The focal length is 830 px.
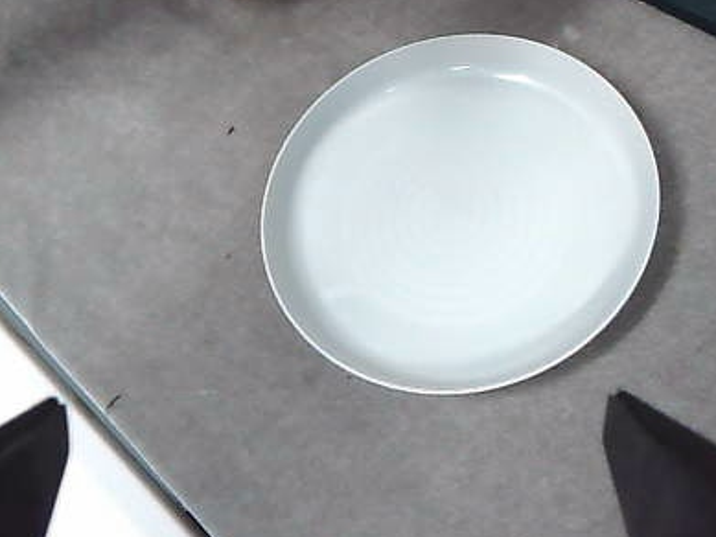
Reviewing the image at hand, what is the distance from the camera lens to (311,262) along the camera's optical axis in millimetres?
408

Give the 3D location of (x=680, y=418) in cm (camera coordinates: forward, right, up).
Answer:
(34.3, 12.9, -6.0)

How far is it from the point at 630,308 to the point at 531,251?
0.049 metres

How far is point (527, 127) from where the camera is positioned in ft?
1.328

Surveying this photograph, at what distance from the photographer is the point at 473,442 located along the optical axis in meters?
0.361

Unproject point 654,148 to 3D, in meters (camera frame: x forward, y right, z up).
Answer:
(0.388, 0.138, 0.056)

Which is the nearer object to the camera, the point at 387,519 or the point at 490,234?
the point at 387,519

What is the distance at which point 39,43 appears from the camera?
529 mm

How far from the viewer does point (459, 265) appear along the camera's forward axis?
0.388 meters

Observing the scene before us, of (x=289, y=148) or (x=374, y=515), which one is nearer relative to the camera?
(x=374, y=515)

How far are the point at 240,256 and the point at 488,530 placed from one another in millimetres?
179

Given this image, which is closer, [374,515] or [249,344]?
[374,515]

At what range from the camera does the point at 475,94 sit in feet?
1.376

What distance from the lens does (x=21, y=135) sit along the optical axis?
0.502m

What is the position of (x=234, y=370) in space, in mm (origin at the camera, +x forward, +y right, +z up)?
(404, -60, -49)

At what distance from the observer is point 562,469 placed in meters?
0.348

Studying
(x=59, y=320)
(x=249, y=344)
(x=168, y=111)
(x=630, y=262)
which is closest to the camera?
(x=630, y=262)

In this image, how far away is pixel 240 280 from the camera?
422 mm

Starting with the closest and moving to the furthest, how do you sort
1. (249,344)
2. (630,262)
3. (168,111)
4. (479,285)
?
(630,262) < (479,285) < (249,344) < (168,111)

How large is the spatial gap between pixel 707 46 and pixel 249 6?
0.256 meters

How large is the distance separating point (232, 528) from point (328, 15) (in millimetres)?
281

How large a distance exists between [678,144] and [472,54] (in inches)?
4.29
